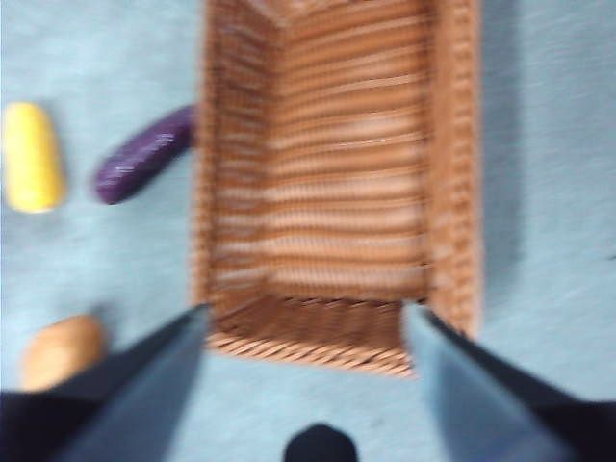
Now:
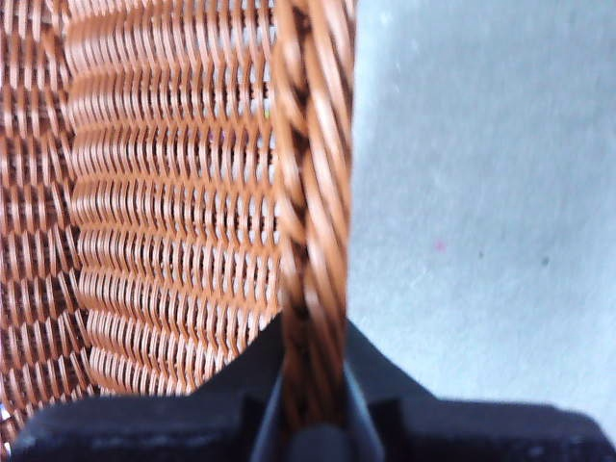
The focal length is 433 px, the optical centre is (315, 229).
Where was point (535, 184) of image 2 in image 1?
[584, 142]
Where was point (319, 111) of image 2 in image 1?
moved
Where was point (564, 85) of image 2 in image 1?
out of view
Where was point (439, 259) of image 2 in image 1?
hidden
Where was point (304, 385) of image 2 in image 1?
on the gripper
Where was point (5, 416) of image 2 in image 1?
out of view
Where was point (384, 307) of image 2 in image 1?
hidden
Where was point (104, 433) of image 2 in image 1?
on the gripper
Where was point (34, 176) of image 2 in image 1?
out of view
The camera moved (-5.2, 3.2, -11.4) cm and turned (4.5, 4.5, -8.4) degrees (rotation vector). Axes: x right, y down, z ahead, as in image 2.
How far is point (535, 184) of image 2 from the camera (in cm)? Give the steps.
Same point in image 1: (584, 142)
Lens distortion: small
Corrected for the turn = (584, 142) rotated by (-4.5, -4.5, 8.4) degrees = (544, 215)
Shift in y = 215 - 184 = 31 px
Pixels from centre = 215 - 229 = -14 px
Depth = (focal length * move down - pixels from centre * move ahead) / shift = (433 * 3.2 - (-14) * (-11.4)) / 31 = (1385.6 - 159.6) / 31 = 1226 / 31 = 39.5 cm
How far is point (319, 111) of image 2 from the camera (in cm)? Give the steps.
Same point in image 1: it moved, so can't triangulate
Depth by eye ≈ 8.1 cm
